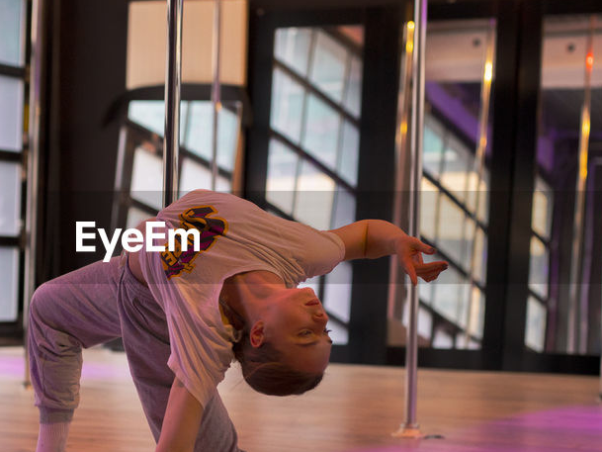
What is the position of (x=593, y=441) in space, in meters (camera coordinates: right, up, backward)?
(1.01, -0.74, -4.45)

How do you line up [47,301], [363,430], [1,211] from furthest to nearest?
[1,211], [363,430], [47,301]

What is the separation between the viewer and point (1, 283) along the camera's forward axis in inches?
374

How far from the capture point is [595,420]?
5.19 m

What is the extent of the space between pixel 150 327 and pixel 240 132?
20.7 feet

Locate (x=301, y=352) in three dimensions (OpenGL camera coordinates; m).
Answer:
(0.00, -0.21, -2.11)

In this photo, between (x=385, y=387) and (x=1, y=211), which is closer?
(x=385, y=387)

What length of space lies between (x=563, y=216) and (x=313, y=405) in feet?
9.96

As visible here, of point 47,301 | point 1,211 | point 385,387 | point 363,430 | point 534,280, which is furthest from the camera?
point 1,211

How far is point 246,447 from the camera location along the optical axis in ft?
12.7

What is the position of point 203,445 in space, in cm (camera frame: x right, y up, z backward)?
(-17, -39, -226)

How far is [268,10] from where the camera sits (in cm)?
883

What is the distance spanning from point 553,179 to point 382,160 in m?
1.08

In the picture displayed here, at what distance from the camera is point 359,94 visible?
8.36 m

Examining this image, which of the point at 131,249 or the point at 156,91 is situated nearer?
the point at 131,249

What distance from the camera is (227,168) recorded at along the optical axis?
28.1 feet

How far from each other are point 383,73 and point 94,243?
583 centimetres

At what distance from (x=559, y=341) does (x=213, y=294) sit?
608cm

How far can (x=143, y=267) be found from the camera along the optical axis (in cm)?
227

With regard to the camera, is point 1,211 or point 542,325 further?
point 1,211

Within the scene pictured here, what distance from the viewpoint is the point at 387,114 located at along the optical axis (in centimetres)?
827

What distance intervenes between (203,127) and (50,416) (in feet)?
20.2

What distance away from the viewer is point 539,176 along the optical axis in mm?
8004
